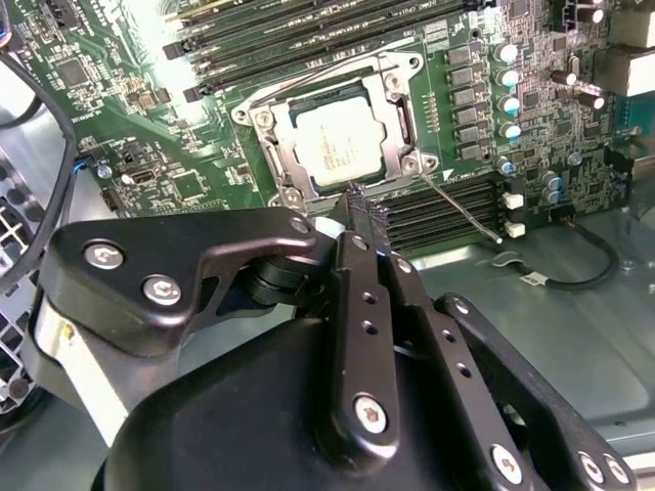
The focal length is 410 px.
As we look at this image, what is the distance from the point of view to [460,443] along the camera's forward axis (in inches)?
2.66

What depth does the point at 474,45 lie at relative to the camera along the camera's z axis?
20.1cm

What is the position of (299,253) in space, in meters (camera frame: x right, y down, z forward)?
(-0.007, 0.003, 0.110)

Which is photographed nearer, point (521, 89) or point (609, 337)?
point (609, 337)

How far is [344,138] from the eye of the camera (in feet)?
0.711

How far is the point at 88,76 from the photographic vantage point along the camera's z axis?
0.676 ft

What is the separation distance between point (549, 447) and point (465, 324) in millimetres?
34

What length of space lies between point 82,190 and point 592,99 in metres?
0.298

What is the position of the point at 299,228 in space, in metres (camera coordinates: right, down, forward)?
(-0.007, -0.004, 0.112)

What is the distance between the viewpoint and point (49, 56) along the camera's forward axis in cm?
20.1

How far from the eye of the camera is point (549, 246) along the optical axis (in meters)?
0.243

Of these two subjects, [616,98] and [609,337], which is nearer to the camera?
[609,337]

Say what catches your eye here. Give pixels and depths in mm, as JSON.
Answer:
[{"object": "silver cpu cover", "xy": [269, 138], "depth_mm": 219}]

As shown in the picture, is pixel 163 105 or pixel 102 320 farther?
pixel 163 105

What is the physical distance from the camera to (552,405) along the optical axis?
9.0 centimetres

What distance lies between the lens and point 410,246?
0.261 m

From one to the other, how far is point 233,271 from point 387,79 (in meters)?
0.150

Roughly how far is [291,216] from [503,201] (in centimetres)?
16.3
